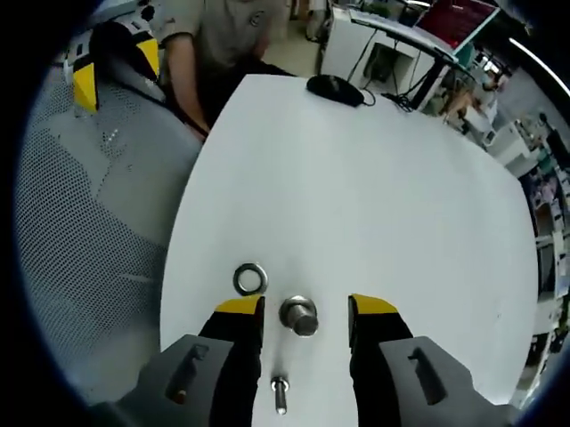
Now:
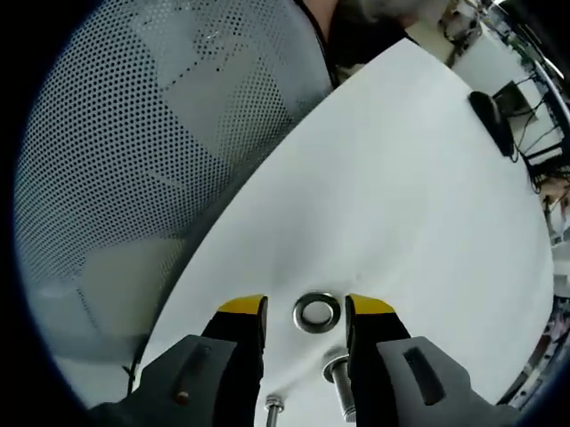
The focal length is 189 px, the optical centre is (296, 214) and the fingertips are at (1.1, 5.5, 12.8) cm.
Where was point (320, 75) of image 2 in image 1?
[190, 142]
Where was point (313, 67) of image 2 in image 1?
[182, 138]
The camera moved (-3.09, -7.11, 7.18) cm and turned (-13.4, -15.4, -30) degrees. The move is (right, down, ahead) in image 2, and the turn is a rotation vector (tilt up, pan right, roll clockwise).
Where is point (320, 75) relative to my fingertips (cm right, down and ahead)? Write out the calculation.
Match in image 1: (190, 142)
Lens distortion: too large to triangulate
Depth ≈ 15.0 cm
Right of the camera ≈ 2.4 cm
Down from the camera ≈ -13.9 cm
Offset = (right, down, depth) - fingertips = (2.4, -13.9, 15.0) - (1.1, 5.5, 12.8) = (1.3, -19.4, 2.2) cm
Between the fingers? no
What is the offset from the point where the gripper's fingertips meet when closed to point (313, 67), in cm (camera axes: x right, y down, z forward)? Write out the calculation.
Match in image 1: (182, 138)
Lens distortion: too large to triangulate
Depth ≈ 13.9 cm
Right of the camera ≈ 1.6 cm
Down from the camera ≈ -14.0 cm
Offset = (right, down, depth) - fingertips = (1.6, -14.0, 13.9) - (1.1, 5.5, 12.8) = (0.5, -19.5, 1.1) cm
Between the fingers? no
